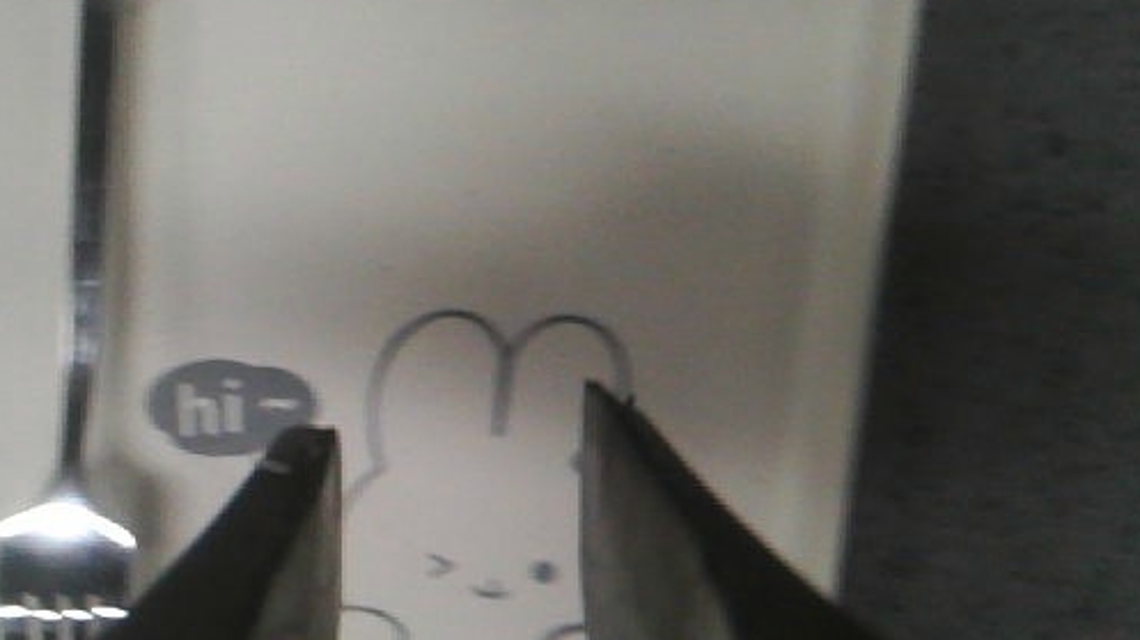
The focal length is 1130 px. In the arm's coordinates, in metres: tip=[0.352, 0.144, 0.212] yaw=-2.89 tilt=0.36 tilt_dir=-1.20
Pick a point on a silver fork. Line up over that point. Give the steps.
Silver fork: at (65, 556)
Going straight down, the gripper lands at: (493, 366)
Error right in the image ~ -0.077 m
Error up in the image ~ -0.031 m
Image right, in the arm's axes = (cos(yaw), sin(yaw)) = (cos(-2.89), sin(-2.89)) = (-0.969, -0.249)
Image up, in the arm's axes = (-sin(yaw), cos(yaw)) = (0.249, -0.969)
Move = error right * image right + error up * image up = -0.077 * (-0.969, -0.249) + (-0.031) * (0.249, -0.969) = (0.067, 0.049) m
New position = tip + move = (0.352, 0.144) + (0.067, 0.049) = (0.419, 0.193) m
Length of the move = sqrt(0.067**2 + 0.049**2) = 0.083 m
Already lined up (within 0.02 m)? 0.083 >= 0.02, so no
